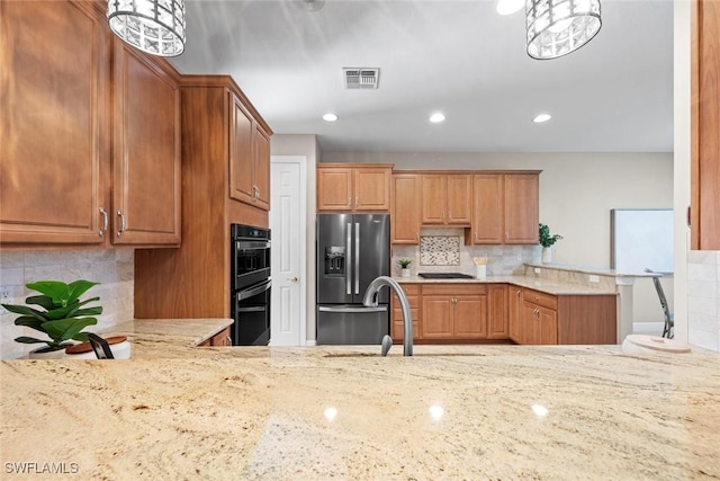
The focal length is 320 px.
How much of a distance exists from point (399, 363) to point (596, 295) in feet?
9.72

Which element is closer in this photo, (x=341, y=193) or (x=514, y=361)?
(x=514, y=361)

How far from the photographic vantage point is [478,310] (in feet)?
13.0

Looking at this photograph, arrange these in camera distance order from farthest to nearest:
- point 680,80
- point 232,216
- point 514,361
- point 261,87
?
point 261,87 → point 232,216 → point 680,80 → point 514,361

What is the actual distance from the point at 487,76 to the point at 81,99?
2.56 metres

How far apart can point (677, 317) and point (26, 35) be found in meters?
2.63

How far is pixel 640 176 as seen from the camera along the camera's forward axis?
482 cm

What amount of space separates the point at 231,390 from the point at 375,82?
2.59 meters

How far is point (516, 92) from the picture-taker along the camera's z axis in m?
2.85

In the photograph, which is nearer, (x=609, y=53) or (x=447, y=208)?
(x=609, y=53)

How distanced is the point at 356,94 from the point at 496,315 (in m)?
2.98

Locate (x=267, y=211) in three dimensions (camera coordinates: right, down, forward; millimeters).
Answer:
(-796, -251, 2779)

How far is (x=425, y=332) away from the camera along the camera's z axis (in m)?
3.90

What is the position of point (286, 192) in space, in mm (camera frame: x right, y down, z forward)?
(-896, -588, 3938)

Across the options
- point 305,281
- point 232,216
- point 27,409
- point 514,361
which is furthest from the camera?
point 305,281

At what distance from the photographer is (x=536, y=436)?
0.40m

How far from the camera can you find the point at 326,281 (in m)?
3.79

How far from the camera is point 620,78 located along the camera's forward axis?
2.61 metres

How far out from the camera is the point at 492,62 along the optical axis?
2350mm

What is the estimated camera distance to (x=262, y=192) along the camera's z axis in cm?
257

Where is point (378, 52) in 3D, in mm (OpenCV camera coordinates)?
(126, -1279, 2205)

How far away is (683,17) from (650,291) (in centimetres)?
466

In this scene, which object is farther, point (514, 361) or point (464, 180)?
point (464, 180)
